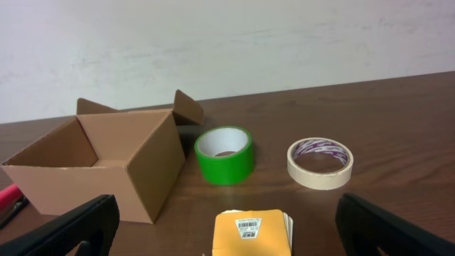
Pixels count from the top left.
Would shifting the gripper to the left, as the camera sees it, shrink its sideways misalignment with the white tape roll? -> No.
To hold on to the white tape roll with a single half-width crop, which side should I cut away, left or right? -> Left.
